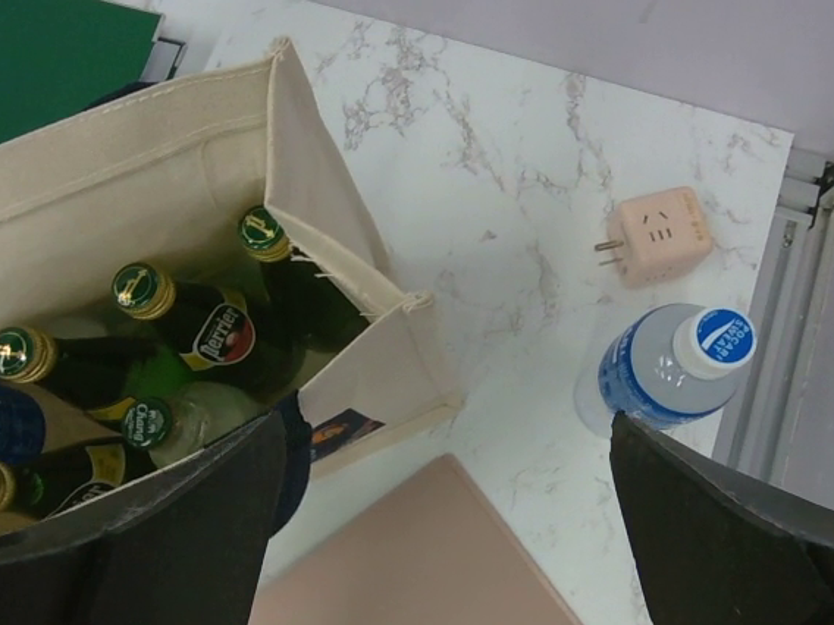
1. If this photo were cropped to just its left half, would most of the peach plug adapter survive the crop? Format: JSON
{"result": "no"}
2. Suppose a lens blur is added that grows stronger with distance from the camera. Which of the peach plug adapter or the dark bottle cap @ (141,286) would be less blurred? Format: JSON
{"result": "the dark bottle cap"}
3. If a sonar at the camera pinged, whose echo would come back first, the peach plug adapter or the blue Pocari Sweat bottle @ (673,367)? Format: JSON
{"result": "the blue Pocari Sweat bottle"}
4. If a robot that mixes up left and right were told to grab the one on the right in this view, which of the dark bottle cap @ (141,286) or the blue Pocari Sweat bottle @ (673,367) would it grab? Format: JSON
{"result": "the dark bottle cap"}
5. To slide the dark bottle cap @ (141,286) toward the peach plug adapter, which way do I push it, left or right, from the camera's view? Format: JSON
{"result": "right"}
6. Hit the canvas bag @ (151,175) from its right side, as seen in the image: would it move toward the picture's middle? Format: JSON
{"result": "no"}
